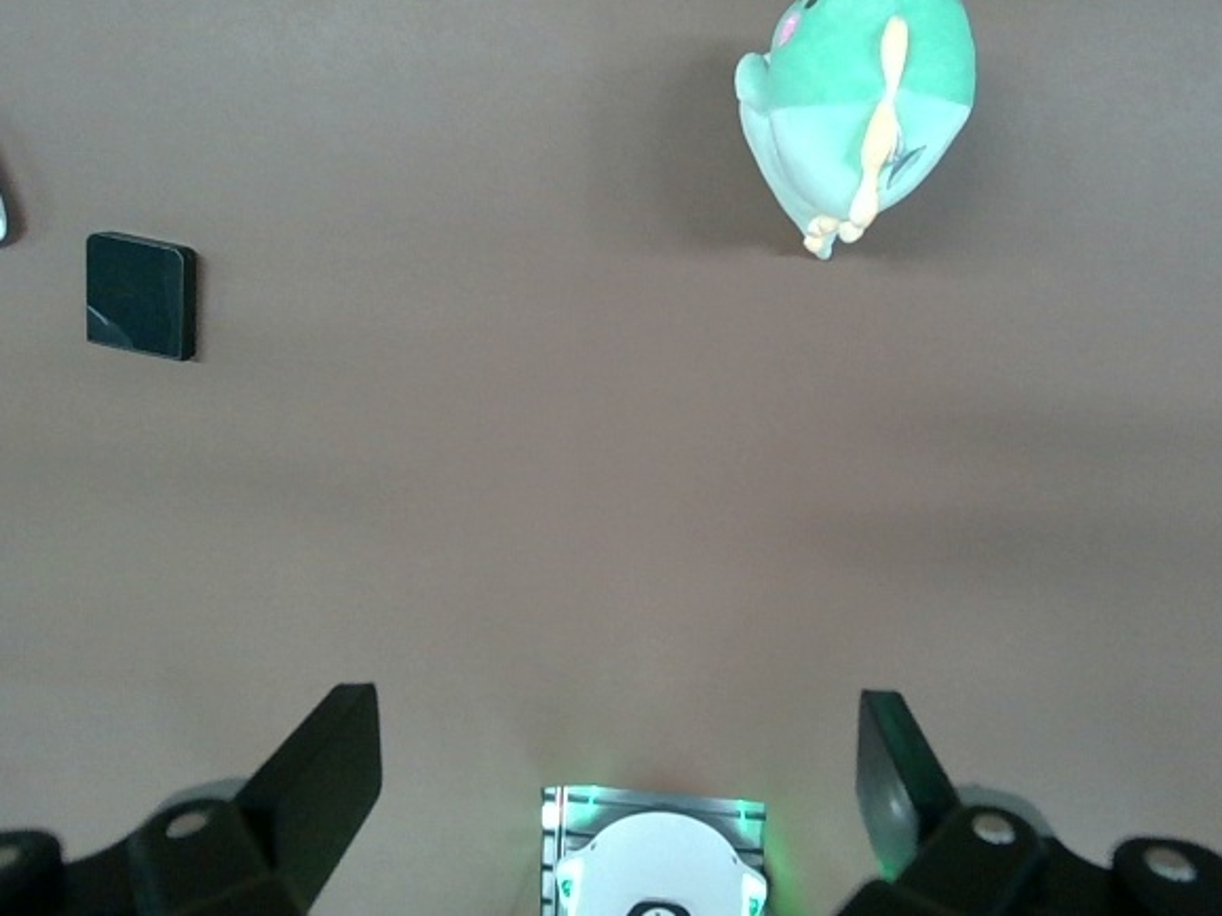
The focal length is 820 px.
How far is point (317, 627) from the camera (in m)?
0.678
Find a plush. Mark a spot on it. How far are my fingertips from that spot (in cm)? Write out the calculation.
Where the fingertips would meet: at (626, 710), depth ≈ 16.4 cm
Plush: at (860, 93), depth ≈ 37.9 cm
Forward = object depth - fingertip depth = 37.9 - 16.4 = 21.5 cm
Right of the fingertips ≈ 9.4 cm
Down from the fingertips ≈ -20.8 cm
Straight-line distance = sqrt(forward^2 + right^2 + down^2) = sqrt(21.5^2 + 9.4^2 + (-20.8)^2) = 31.4 cm
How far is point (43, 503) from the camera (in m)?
0.657
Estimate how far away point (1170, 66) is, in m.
0.535
